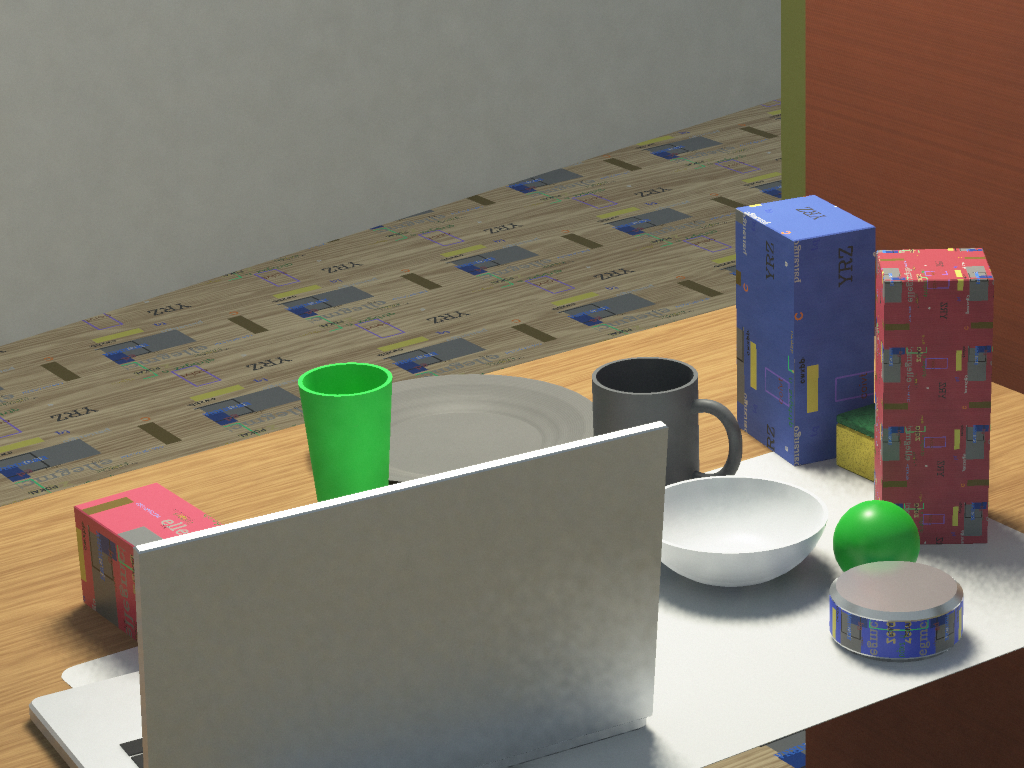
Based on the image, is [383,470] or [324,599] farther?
[383,470]

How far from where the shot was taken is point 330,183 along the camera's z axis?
532.7 cm

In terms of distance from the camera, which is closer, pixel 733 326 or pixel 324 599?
pixel 324 599

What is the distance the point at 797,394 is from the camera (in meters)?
2.01

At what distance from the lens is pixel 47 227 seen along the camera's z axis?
4876 millimetres

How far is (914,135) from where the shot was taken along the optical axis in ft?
7.43

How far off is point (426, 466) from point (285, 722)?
545mm

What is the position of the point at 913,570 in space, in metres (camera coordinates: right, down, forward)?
(0.260, 0.121, 1.773)

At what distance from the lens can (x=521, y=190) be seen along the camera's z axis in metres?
5.63

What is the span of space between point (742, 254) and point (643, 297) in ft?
9.62

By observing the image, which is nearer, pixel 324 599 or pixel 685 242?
pixel 324 599

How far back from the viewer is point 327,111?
17.318 ft

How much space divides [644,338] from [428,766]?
0.78 m

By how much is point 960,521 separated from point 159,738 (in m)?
0.65

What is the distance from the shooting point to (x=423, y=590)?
5.021 feet

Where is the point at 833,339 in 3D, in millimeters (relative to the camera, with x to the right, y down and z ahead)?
(236, -33, 2009)

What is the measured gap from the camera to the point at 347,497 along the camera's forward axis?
4.869ft
